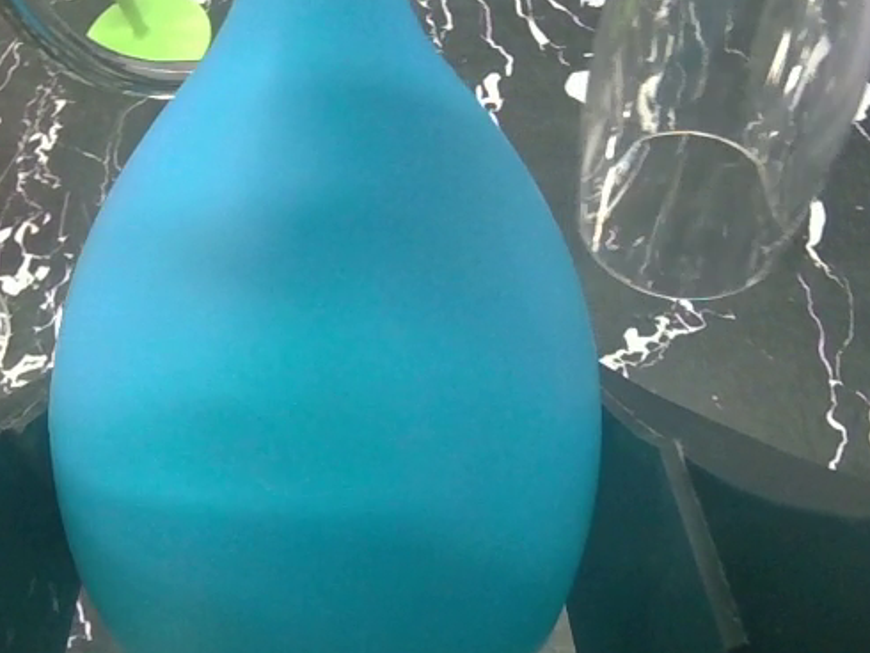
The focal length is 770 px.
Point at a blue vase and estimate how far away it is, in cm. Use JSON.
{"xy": [325, 391], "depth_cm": 8.0}
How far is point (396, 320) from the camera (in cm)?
8.1
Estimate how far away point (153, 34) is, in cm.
43.6
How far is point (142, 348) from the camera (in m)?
0.084
